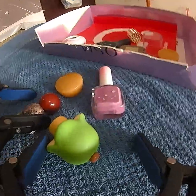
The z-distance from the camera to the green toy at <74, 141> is 9.3 centimetres.
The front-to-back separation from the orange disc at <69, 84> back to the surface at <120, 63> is 2.7 centimetres.
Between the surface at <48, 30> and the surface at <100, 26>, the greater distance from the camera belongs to the surface at <100, 26>.
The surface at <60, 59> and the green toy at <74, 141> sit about 19.4 centimetres from each other.
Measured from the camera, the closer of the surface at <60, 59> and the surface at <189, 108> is the surface at <189, 108>.
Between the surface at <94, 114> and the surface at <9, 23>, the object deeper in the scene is the surface at <9, 23>.
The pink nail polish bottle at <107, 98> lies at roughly 13.5 centimetres from the camera.
